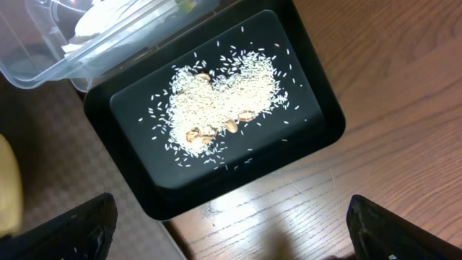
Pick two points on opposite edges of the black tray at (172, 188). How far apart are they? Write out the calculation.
Real size ≈ 27.5 cm
Opposite edges: (111, 154), (317, 57)
Size in pixels = √((317 − 111)² + (154 − 57)²) = 228 px
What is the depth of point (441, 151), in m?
0.30
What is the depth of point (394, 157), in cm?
30.9
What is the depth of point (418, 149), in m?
0.31
